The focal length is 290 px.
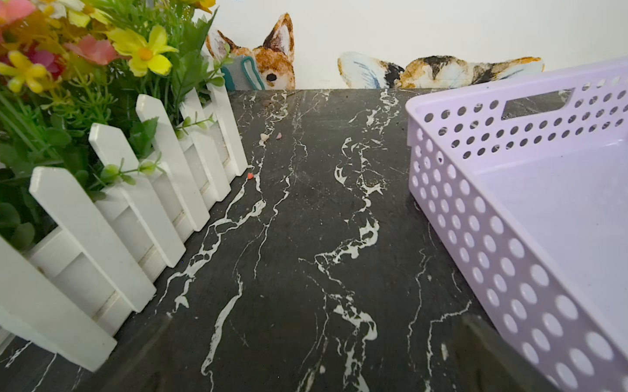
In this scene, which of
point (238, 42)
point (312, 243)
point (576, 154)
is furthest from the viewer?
point (238, 42)

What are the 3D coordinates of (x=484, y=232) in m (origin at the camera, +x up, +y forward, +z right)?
(-0.019, 0.169, 0.098)

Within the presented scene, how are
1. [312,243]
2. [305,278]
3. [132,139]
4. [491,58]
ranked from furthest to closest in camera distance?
1. [491,58]
2. [312,243]
3. [305,278]
4. [132,139]

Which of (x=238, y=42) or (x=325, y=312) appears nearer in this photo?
(x=325, y=312)

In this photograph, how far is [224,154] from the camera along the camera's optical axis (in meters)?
0.294

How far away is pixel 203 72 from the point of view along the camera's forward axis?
20.1cm

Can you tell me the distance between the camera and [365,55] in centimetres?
42.9

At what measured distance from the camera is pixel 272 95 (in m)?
0.448

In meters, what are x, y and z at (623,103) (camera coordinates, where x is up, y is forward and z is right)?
(0.081, 0.259, 0.287)

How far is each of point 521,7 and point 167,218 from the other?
0.472 metres

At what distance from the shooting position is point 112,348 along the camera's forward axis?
203mm

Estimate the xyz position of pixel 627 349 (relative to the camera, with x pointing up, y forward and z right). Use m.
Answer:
(-0.048, 0.102, 0.106)

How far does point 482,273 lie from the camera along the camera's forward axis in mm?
185

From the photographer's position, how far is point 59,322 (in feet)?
0.552

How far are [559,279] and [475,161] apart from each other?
0.169 meters

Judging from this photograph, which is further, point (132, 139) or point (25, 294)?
point (132, 139)

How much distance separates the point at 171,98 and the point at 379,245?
0.194m

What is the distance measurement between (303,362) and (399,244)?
0.107m

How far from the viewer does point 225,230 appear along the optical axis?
10.50 inches

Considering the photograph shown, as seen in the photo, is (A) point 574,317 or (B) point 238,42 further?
(B) point 238,42

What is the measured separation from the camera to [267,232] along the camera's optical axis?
260 millimetres

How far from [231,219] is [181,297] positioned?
7.4 centimetres

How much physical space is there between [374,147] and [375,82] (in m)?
0.173
